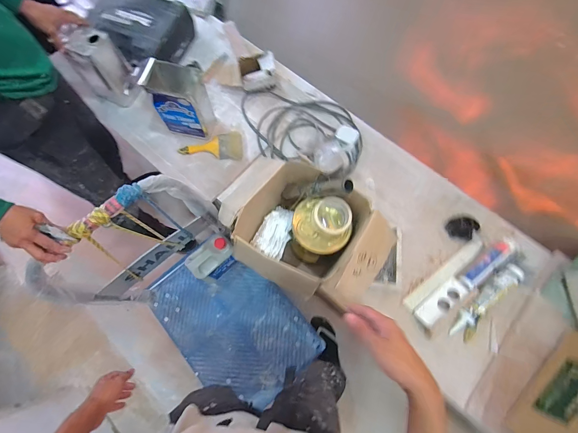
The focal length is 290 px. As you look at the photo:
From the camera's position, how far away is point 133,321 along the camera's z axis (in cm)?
143.4

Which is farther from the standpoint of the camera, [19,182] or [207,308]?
[19,182]

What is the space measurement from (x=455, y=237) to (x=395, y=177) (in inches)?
11.02

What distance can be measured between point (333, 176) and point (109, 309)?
4.330 feet

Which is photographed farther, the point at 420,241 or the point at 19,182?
the point at 19,182

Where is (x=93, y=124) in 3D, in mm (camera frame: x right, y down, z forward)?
(-704, -331, 1049)

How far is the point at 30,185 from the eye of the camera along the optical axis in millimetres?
1636

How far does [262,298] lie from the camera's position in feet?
4.140

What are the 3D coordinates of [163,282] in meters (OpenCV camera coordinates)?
(-0.549, 0.287, 1.273)

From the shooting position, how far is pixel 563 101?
736 millimetres

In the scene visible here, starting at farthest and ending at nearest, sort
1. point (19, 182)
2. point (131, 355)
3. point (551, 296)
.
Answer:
point (19, 182) > point (131, 355) > point (551, 296)

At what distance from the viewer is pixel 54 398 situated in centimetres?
110.2

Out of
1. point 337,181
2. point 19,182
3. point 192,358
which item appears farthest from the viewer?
point 19,182

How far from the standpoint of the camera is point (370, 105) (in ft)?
4.401

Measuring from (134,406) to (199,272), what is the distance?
2.405 ft

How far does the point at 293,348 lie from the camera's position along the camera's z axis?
3.978 feet

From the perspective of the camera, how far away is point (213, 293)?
4.175 feet

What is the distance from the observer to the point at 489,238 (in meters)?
0.982

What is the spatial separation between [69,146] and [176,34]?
1.876 feet

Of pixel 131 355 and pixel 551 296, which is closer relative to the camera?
pixel 551 296

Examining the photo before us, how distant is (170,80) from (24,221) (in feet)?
2.064

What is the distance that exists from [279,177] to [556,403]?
0.910 m

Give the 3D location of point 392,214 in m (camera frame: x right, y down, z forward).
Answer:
(0.357, -0.006, 1.007)
